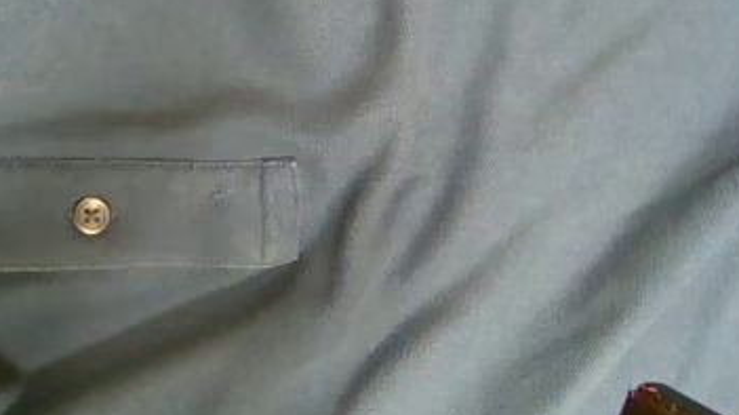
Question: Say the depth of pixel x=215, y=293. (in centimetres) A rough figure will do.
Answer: About 23 cm from the camera.

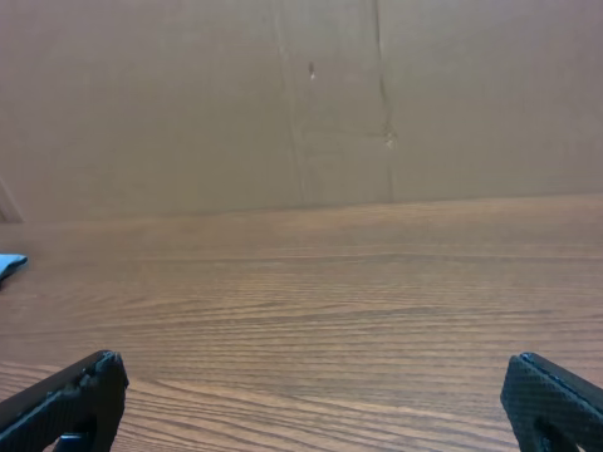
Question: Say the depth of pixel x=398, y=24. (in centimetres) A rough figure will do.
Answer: About 52 cm from the camera.

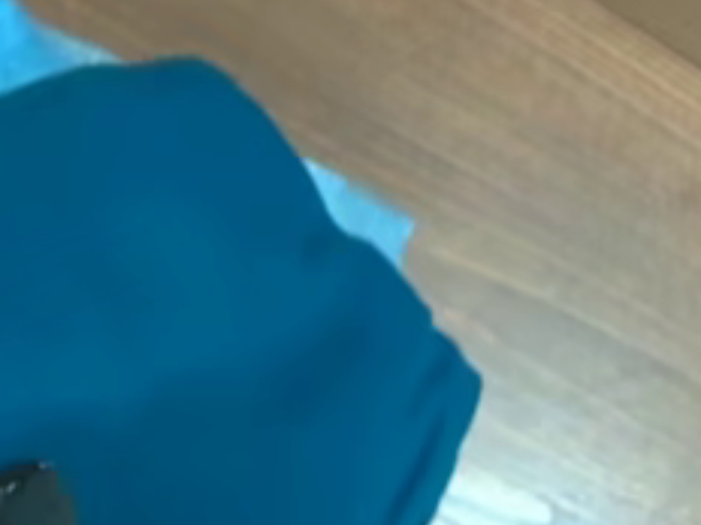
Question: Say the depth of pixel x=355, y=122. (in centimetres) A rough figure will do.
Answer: About 48 cm from the camera.

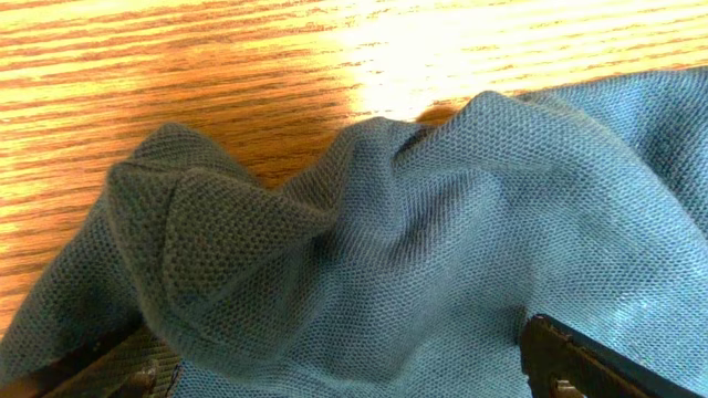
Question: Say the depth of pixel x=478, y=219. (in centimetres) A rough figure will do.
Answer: About 9 cm from the camera.

